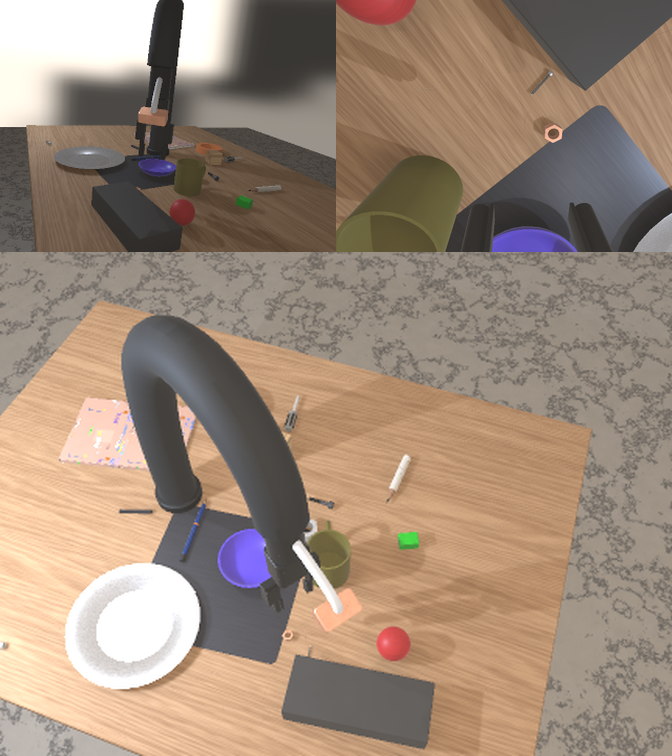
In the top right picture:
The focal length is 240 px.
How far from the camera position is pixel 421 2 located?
0.633ft

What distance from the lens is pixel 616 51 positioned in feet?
0.511

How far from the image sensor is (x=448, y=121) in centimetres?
22.7

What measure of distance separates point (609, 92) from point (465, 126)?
0.454 ft

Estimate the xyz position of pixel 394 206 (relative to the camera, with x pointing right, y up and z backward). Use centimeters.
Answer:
(-7.7, -5.6, -16.8)

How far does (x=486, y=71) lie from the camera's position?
0.688 feet

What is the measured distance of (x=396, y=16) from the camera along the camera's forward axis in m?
0.166

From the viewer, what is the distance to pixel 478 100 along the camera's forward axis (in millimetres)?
219

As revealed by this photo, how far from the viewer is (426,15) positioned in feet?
0.643

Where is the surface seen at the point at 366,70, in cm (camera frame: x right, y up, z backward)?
(-12.1, 4.9, -21.3)

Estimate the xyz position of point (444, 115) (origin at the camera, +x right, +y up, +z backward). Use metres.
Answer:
(-0.056, 0.010, -0.225)

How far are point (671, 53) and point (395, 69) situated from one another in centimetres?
24.2

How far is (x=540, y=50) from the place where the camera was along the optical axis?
20.2 centimetres

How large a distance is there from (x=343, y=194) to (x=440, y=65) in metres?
0.177

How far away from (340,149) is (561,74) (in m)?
0.226

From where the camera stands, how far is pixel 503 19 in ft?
0.640
